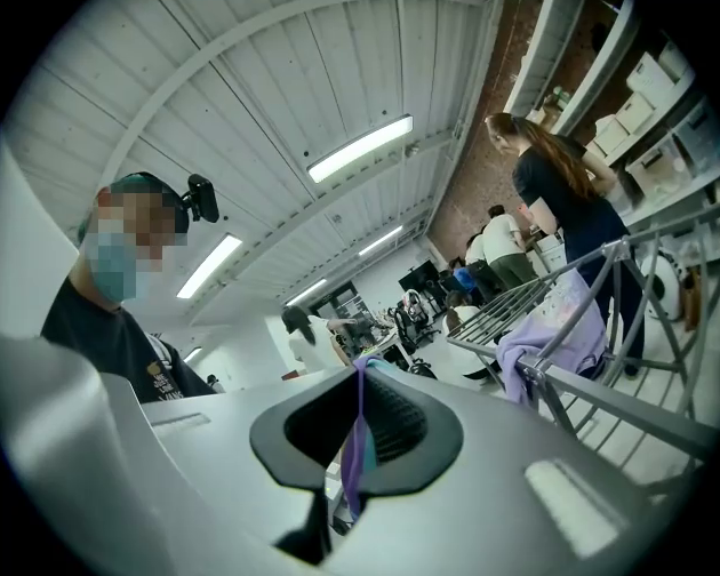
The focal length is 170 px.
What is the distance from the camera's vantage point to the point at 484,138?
5.233ft

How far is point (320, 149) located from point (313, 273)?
3021 millimetres

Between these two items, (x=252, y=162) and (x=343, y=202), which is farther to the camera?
(x=343, y=202)

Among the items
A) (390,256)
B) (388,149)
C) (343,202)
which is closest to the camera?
(388,149)

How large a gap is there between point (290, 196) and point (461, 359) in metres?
2.55

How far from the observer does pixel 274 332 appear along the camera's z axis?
3.62m

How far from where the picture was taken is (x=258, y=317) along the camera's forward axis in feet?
11.79

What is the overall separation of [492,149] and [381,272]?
354.7cm

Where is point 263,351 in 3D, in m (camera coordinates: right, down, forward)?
(-2.148, 1.426, 3.456)

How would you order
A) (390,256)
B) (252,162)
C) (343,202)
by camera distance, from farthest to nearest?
(390,256) → (343,202) → (252,162)

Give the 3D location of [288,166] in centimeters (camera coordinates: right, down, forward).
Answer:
(-77.1, -130.0, 153.6)

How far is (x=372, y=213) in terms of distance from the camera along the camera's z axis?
10.990 ft

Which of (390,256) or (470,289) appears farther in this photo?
(390,256)

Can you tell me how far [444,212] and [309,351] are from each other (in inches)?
164.73

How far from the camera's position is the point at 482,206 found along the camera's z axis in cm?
249.9

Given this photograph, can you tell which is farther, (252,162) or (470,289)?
(470,289)

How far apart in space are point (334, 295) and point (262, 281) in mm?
1928

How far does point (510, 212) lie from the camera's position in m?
2.01

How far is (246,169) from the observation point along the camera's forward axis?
1.30 m

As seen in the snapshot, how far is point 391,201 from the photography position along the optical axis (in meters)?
3.33

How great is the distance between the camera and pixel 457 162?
93.07 inches

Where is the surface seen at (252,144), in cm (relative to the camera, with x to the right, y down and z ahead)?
(-97.3, -127.4, 111.2)

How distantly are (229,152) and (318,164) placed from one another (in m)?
0.82
